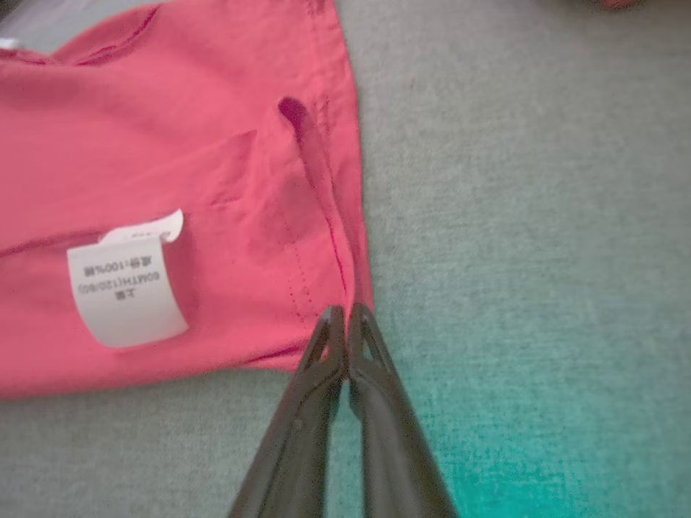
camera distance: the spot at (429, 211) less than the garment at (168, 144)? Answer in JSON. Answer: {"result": true}
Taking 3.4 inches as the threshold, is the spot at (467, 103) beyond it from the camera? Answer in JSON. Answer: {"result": true}
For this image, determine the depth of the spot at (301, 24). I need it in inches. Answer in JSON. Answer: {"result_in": 7.0}
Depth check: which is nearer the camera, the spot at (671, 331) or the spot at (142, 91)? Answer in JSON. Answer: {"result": "spot at (671, 331)"}
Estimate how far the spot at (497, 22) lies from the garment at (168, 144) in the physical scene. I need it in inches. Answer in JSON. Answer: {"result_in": 6.1}
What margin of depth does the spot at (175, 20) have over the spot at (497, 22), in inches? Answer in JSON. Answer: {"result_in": 1.0}
